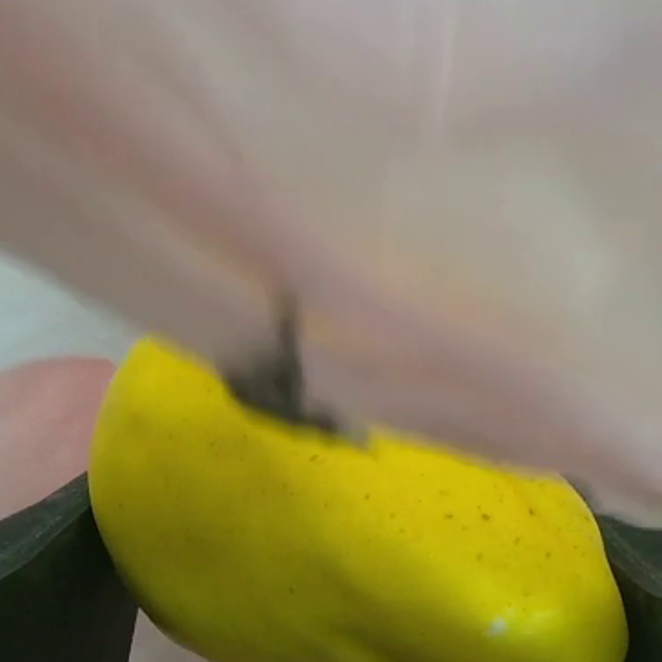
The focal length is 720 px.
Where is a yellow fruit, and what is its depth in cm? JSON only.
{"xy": [419, 577], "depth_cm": 8.9}
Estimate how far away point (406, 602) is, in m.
0.09
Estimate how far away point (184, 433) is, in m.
0.10
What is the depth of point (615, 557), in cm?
8.8
